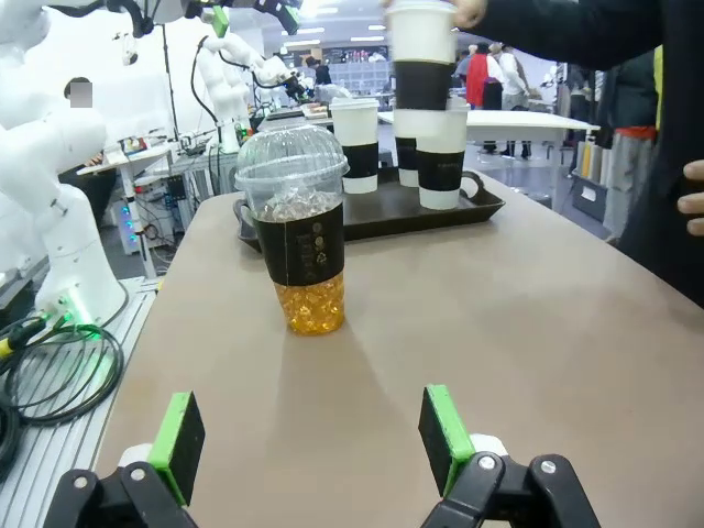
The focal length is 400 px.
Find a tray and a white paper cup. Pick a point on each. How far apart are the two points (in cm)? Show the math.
Tray: pixel (387, 202), depth ≈ 65.1 cm
White paper cup: pixel (355, 116), depth ≈ 63.6 cm
Offset in the image plane ≈ 15.8 cm
Depth offset = 65.1 − 63.6 = 1.5 cm
Total distance = √(offset in the image plane² + depth offset²) = √(15.8² + 1.5²) = 15.9 cm
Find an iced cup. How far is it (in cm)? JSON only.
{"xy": [292, 167], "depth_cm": 28.7}
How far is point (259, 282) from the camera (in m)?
0.452
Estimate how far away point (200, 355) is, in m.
0.336
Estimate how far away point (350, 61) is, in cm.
562.1
